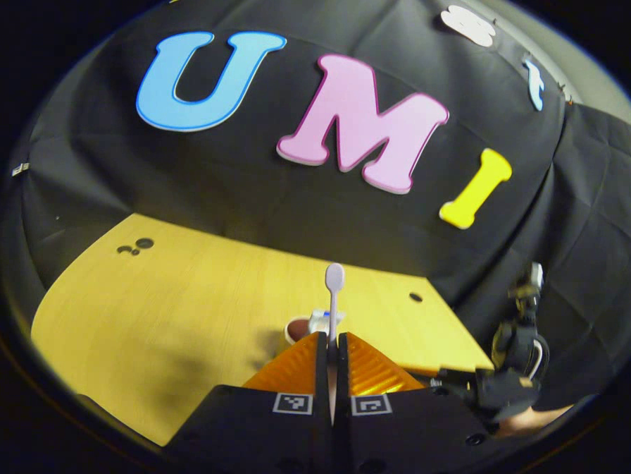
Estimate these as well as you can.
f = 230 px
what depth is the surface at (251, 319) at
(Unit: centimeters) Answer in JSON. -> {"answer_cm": 42.4}
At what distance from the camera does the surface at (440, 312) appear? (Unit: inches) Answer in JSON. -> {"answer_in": 25.0}
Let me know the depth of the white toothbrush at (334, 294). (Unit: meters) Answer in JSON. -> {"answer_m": 0.162}
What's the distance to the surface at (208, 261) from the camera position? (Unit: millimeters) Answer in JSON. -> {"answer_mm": 538}
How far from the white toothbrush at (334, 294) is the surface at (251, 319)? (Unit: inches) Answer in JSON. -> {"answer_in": 13.1}
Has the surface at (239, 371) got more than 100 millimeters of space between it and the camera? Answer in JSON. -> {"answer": true}
